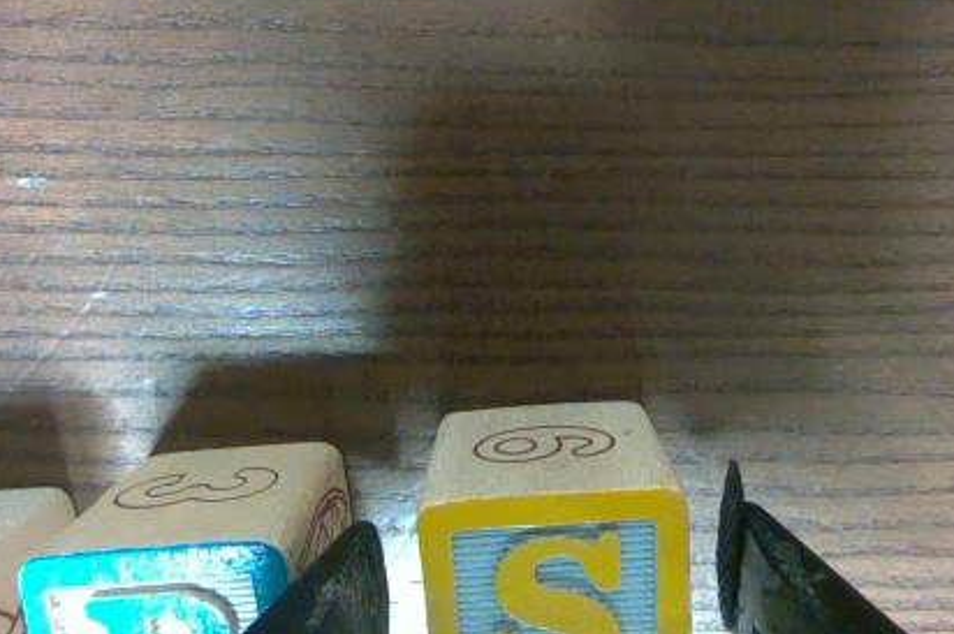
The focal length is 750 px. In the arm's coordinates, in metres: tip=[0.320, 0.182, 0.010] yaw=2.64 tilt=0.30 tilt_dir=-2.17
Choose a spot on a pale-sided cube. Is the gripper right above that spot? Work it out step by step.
Pale-sided cube: pixel (554, 524)
Spot straight below the gripper: (537, 584)
Gap right in the picture ≈ 0.002 m
Gap up in the picture ≈ 0.013 m
Picture right, in the arm's axes = (cos(yaw), sin(yaw)) = (cos(2.64), sin(2.64)) = (-0.877, 0.481)
Picture up, in the arm's axes = (-sin(yaw), cos(yaw)) = (-0.481, -0.877)
Move = gap right × picture right + gap up × picture up = 0.002 × (-0.877, 0.481) + 0.013 × (-0.481, -0.877) = (-0.008, -0.010) m
Goal = tip + move = (0.320, 0.182) + (-0.008, -0.010) = (0.312, 0.172) m
Distance to move = √((-0.008)² + (-0.010)²) = 0.013 m
Lined up (within 0.02 m)? 0.013 < 0.02, so yes
